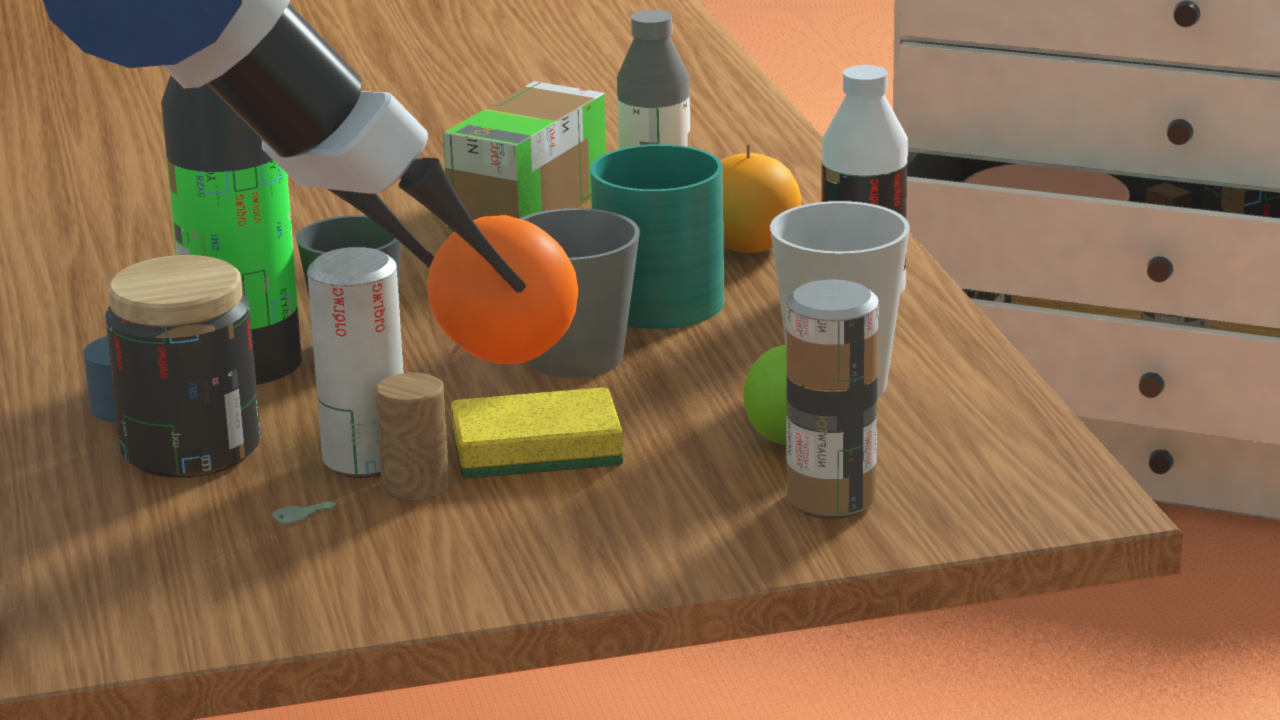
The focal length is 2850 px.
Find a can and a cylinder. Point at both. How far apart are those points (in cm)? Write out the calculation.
Can: pixel (353, 352), depth ≈ 170.3 cm
Cylinder: pixel (412, 436), depth ≈ 169.4 cm
Gap in the image plane ≈ 6.2 cm
Depth gap = 170.3 - 169.4 = 0.9 cm
Total distance = √(gap in the image plane² + depth gap²) = √(6.2² + 0.9²) = 6.3 cm
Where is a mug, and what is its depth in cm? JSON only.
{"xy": [668, 229], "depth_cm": 190.7}
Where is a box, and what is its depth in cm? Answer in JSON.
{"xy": [527, 151], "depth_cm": 206.5}
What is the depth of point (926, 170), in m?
3.203
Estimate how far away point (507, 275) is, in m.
1.519
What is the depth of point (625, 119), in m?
2.089
